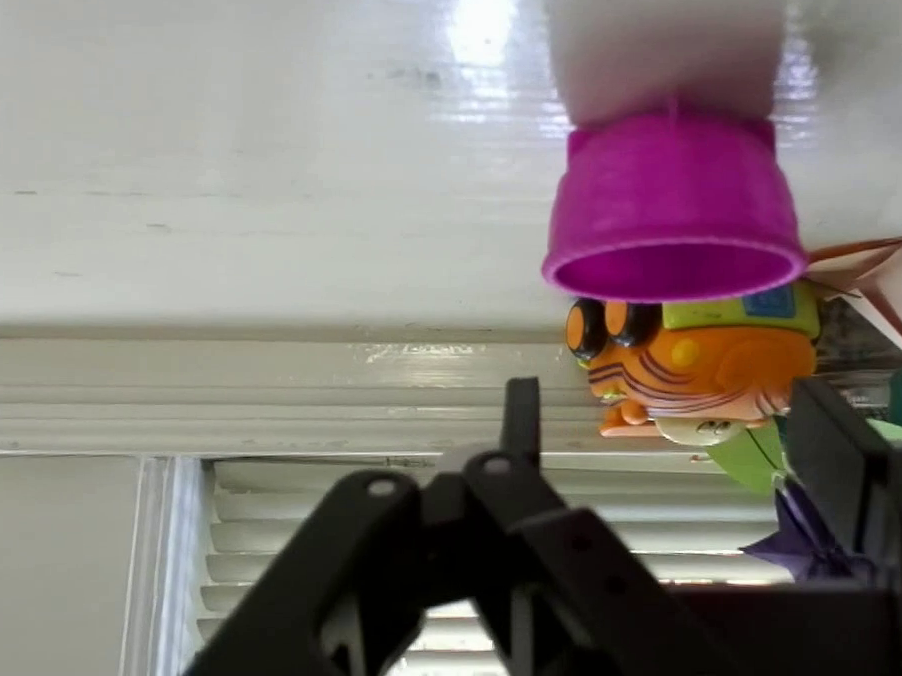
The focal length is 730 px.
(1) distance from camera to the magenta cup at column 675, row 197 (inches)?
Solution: It's roughly 5.6 in from the lens.
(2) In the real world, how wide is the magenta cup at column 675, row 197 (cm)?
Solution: Looks like 5.0 cm.
